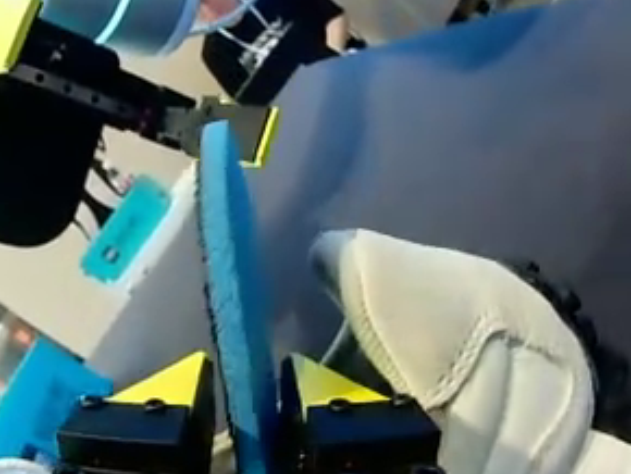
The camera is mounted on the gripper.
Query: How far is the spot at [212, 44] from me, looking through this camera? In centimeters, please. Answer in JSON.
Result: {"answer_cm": 151.3}
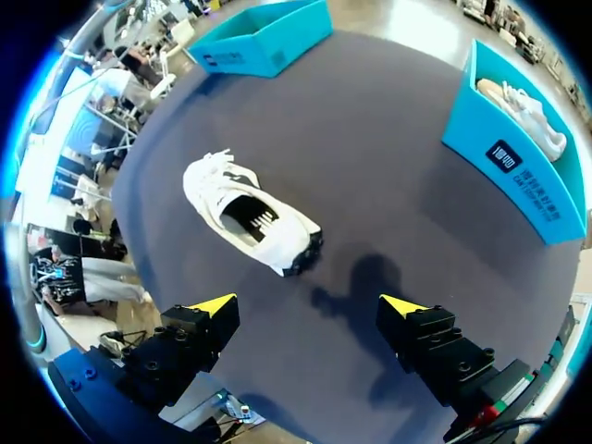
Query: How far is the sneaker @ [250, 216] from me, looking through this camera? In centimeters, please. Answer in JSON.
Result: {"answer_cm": 27.8}
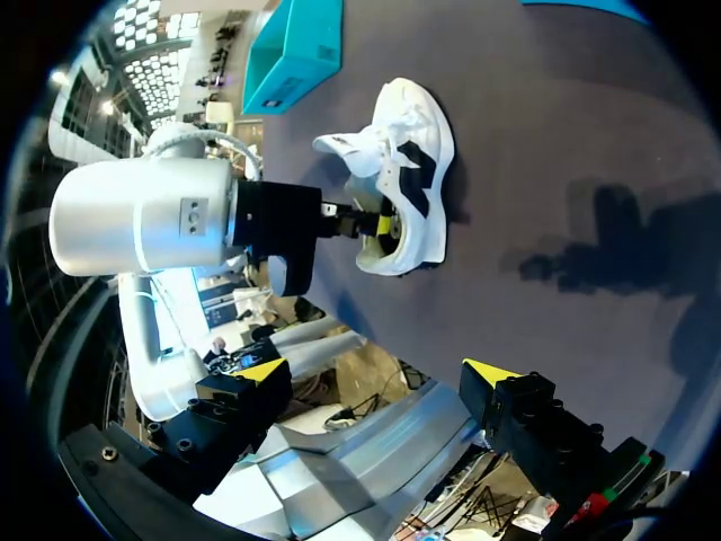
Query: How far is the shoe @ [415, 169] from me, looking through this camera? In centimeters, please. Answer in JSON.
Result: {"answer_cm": 26.4}
